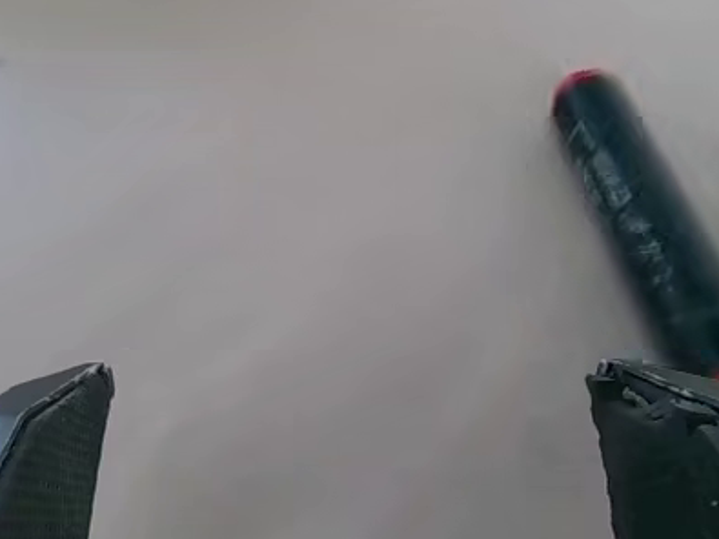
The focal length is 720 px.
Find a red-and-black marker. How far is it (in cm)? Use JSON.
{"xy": [707, 330], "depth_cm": 14.8}
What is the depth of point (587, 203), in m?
0.184
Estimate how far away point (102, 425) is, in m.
0.100
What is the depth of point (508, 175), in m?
0.191
